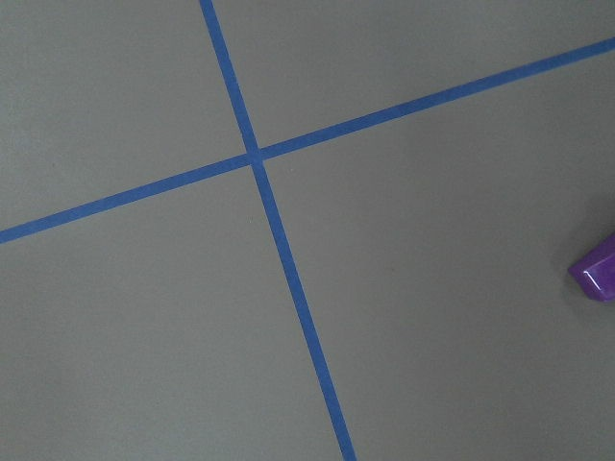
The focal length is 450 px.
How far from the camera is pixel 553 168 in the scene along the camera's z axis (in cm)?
36.1

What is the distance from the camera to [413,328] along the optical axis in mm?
361

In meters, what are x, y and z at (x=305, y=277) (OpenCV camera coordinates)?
(-0.002, 0.036, 0.362)

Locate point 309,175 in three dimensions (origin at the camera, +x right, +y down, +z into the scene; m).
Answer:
(0.002, -0.047, 0.363)

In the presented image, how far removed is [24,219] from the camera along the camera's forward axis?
0.365 m

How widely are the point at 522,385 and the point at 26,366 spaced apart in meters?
0.403

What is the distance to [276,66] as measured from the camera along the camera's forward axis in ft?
1.196

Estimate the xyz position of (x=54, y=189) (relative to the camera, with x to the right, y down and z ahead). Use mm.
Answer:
(-208, -36, 365)

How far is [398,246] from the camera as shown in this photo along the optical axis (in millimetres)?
362

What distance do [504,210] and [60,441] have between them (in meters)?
0.407

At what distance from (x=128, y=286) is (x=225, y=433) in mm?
143

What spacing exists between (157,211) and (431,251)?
0.739ft

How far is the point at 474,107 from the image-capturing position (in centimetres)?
36.2

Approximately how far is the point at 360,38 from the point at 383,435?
32.2cm

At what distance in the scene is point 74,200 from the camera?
1.197 ft

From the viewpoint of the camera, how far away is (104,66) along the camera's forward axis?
36.6 cm

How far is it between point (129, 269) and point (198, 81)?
0.537 ft

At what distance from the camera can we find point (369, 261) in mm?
362
